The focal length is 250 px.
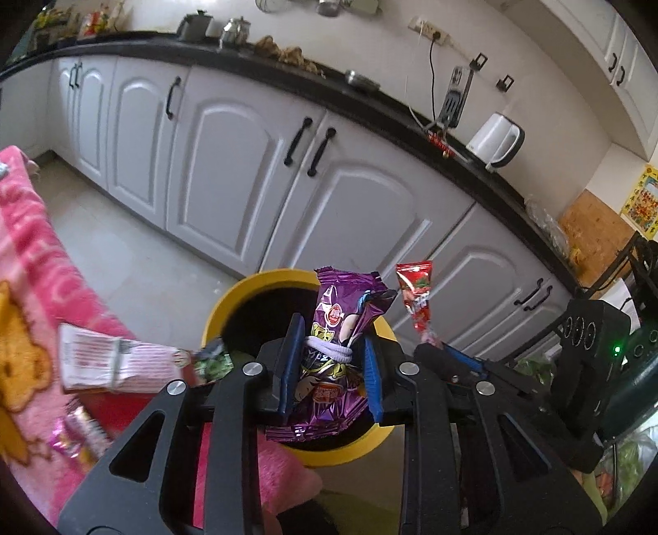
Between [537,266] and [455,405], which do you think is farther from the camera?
[537,266]

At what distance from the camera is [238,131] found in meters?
0.531

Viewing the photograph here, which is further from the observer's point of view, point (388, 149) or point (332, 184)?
point (332, 184)

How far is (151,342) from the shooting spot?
62.8 cm

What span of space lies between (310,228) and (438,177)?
1.128 feet

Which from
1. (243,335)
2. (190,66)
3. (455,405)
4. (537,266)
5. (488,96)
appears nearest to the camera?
(455,405)

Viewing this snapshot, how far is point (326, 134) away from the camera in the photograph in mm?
495

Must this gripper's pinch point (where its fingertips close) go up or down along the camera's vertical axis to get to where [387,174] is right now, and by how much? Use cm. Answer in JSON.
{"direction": "up", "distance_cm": 22.7}

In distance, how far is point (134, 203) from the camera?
0.754 m

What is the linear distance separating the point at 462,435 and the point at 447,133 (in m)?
1.111

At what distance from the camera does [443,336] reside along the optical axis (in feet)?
2.624

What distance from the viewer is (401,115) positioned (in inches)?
28.50

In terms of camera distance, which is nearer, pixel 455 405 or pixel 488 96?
pixel 455 405

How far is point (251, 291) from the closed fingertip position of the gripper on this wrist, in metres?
0.219

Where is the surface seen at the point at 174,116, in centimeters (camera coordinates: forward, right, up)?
(52.2, -43.1, 40.5)

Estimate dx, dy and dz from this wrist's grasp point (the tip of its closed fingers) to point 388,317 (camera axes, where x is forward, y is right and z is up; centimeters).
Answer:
(66.0, 19.3, -14.6)

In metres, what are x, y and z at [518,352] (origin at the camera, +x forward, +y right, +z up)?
(0.699, 0.698, -0.333)

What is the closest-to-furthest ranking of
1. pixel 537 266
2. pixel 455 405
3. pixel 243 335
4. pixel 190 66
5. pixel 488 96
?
1. pixel 455 405
2. pixel 243 335
3. pixel 190 66
4. pixel 537 266
5. pixel 488 96

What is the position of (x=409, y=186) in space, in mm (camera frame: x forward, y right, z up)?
(530, 179, 168)

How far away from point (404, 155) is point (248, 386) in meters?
0.530

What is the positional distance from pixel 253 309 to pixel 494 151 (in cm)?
91.2

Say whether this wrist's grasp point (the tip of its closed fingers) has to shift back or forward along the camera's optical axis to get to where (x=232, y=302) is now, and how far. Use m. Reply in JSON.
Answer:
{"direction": "forward", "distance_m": 0.167}

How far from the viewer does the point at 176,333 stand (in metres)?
0.691

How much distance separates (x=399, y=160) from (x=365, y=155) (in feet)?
0.242

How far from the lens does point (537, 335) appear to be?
0.644 meters

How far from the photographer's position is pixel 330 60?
796 mm

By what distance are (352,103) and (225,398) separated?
0.518 meters
